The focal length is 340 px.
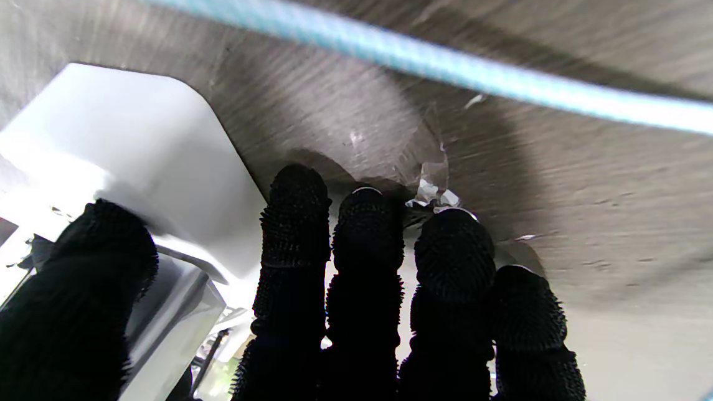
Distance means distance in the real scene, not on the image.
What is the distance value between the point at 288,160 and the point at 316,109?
21 mm

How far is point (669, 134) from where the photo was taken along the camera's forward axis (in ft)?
0.16

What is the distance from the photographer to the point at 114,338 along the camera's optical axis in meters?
0.06

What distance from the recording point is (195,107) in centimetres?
8.4

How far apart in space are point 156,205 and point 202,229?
13mm

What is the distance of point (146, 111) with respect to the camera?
8.0cm

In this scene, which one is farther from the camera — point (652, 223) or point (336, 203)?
point (336, 203)

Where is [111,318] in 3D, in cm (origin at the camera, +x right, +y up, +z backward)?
(-4.4, -2.1, -6.1)

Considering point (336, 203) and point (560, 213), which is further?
point (336, 203)

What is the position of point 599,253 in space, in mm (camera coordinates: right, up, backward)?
(57, -13, -79)

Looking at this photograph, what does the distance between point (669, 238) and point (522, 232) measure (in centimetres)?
2.7

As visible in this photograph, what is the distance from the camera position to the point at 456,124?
6.2cm

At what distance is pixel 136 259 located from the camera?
0.07 metres

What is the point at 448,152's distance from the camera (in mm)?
69

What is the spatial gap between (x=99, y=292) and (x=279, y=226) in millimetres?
36

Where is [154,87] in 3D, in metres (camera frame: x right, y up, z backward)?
(-0.048, 0.027, -0.082)

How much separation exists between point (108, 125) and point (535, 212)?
0.10 metres

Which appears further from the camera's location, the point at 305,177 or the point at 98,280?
the point at 305,177

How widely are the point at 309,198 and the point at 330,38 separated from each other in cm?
3.7

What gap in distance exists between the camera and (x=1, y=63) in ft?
0.37

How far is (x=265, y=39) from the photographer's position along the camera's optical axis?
0.205 feet
